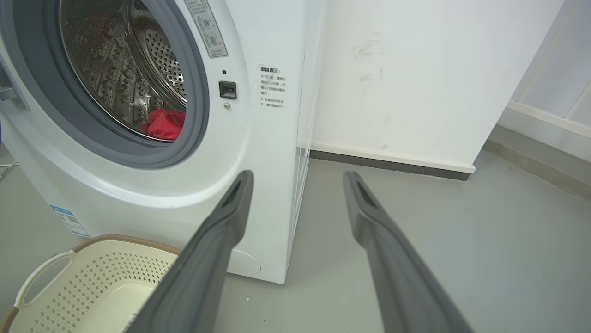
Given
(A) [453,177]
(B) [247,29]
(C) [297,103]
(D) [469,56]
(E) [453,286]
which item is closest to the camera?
(B) [247,29]

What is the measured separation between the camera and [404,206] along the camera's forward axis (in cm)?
81.6

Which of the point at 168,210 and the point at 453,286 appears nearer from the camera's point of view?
the point at 168,210

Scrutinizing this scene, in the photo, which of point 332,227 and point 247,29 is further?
point 332,227

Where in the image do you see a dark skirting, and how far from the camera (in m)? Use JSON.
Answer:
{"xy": [392, 166], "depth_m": 0.973}

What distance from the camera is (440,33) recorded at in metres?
0.691

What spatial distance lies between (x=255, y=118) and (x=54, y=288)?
1.691 feet

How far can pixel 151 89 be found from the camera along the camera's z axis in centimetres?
70.8

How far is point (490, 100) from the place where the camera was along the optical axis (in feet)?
2.529

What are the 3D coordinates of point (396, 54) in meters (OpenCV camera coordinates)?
(0.338, -0.358, 0.744)

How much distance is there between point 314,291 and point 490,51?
891mm

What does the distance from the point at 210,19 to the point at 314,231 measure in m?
0.609

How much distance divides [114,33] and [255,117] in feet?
2.043

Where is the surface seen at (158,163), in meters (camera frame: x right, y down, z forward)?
(-0.240, 0.002, 0.398)

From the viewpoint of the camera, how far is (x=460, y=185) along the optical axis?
36.35 inches

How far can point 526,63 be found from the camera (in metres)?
0.691

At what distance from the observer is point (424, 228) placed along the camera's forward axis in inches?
28.92

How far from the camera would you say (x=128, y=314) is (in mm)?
474
